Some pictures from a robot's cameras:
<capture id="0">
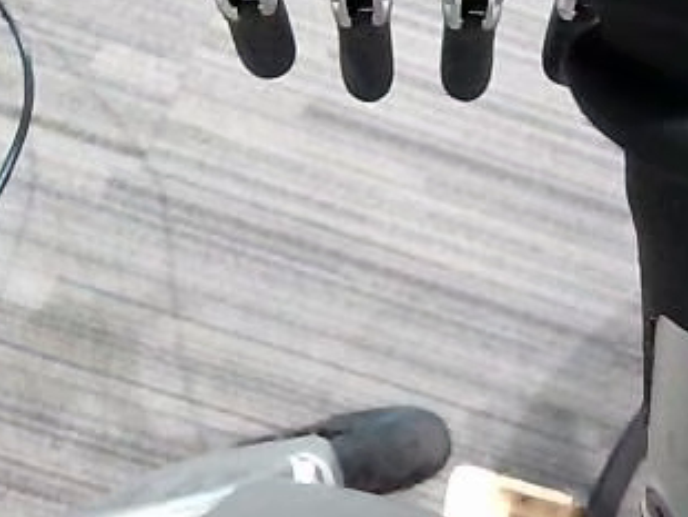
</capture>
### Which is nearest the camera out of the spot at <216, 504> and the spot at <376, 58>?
The spot at <376, 58>.

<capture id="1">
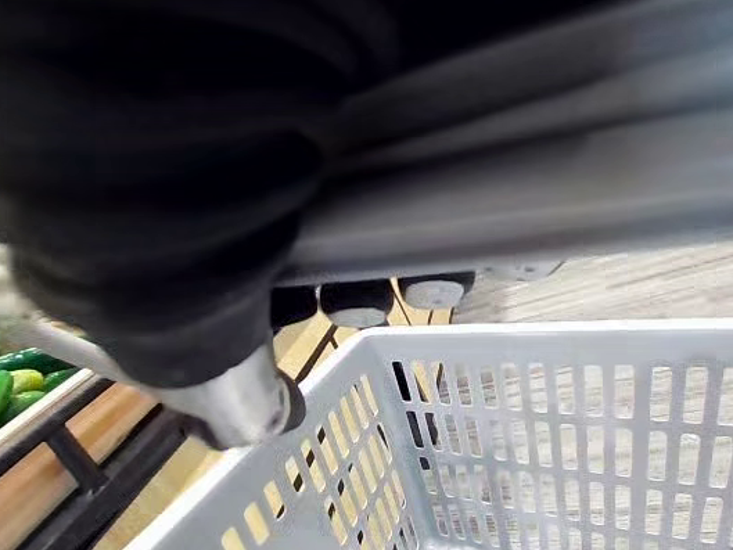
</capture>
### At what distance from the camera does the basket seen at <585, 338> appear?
About 0.238 meters.

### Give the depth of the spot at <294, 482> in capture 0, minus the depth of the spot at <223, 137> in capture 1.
0.234 meters.

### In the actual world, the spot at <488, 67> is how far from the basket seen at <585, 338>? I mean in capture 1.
About 0.220 meters.

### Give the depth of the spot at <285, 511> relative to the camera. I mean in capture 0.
About 0.250 meters.

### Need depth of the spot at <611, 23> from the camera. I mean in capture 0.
About 0.058 meters.

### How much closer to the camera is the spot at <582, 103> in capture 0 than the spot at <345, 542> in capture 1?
0.185 meters.

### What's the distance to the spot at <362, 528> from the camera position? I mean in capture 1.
About 0.267 meters.

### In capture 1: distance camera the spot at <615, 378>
About 0.237 meters.

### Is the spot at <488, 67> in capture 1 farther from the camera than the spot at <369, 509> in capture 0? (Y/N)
N.

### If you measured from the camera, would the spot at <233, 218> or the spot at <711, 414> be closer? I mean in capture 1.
The spot at <233, 218>.

